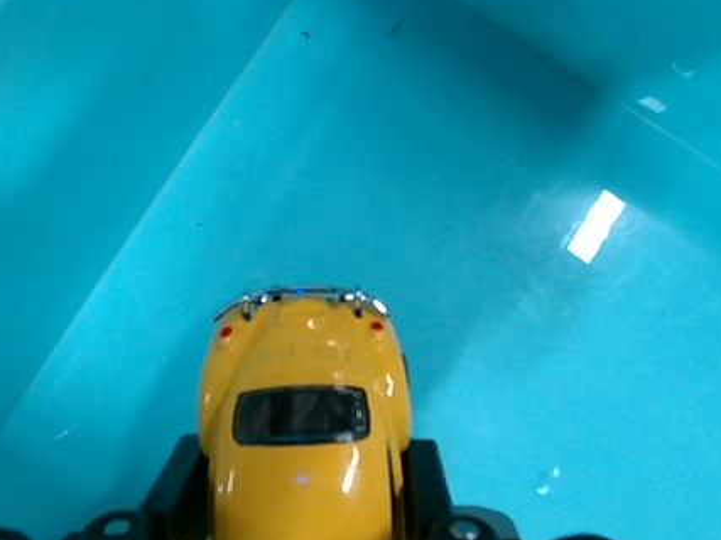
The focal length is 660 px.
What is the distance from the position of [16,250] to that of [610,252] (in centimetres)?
17.0

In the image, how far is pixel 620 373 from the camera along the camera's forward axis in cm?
20.3

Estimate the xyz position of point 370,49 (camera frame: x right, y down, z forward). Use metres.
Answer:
(0.003, -0.071, 0.207)

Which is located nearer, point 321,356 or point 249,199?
point 321,356

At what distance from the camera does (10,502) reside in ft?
0.67

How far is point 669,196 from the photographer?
0.670 ft

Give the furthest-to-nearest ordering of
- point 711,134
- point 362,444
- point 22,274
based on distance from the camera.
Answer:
point 711,134 > point 22,274 > point 362,444

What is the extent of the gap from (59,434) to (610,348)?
0.17m

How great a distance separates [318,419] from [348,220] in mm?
86

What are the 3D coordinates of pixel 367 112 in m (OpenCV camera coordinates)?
(0.002, -0.050, 0.206)

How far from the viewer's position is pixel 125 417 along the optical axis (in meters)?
0.21

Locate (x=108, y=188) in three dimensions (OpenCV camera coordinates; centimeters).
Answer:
(-7.1, -2.3, 18.2)

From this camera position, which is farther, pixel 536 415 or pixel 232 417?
pixel 536 415

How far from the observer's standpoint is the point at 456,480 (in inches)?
8.02

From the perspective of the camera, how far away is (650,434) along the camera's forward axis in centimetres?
20.3

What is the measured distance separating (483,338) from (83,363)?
126 mm

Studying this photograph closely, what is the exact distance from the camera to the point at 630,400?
0.666 feet

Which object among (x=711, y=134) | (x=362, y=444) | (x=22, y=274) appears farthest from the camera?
(x=711, y=134)

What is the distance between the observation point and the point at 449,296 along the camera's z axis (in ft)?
0.67

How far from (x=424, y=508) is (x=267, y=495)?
31 mm

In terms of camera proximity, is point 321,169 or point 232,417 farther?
point 321,169

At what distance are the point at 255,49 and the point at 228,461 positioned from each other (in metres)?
0.13

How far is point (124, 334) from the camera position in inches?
8.15
